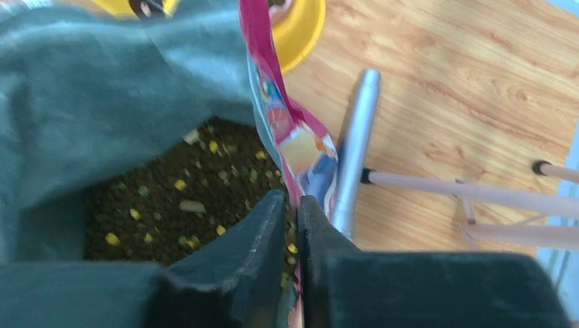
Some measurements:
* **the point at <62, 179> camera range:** 27 cm
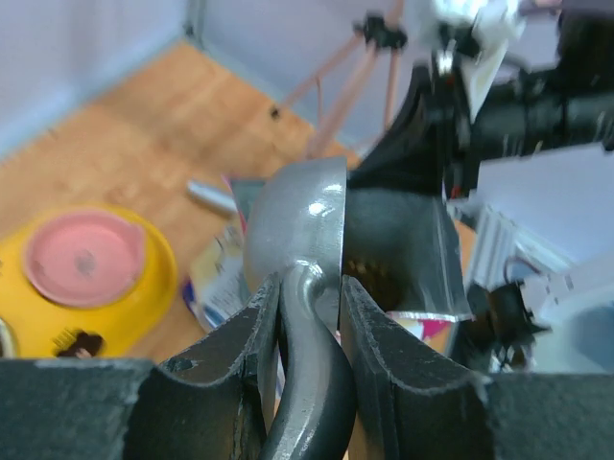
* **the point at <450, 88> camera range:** 27 cm
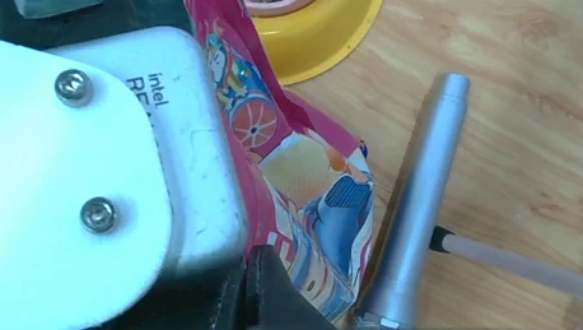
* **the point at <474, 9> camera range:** 48 cm
